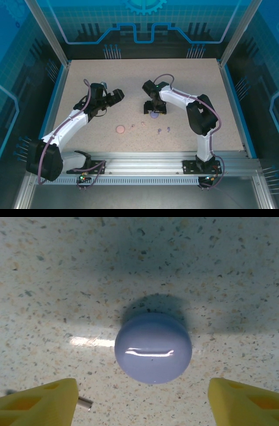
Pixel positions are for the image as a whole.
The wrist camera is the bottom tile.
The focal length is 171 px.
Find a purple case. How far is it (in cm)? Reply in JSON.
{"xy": [152, 348], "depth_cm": 10.1}
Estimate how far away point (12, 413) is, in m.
0.059
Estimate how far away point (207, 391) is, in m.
0.135
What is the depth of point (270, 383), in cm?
12.7
